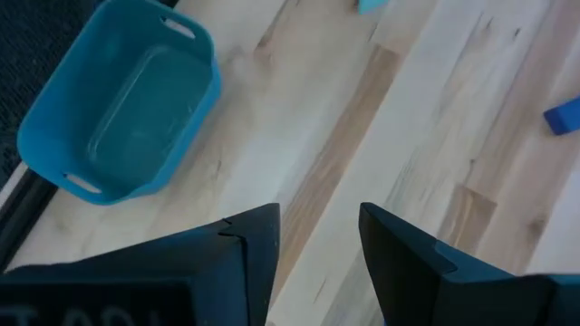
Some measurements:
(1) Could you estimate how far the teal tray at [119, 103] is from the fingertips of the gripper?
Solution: ~25.5 cm
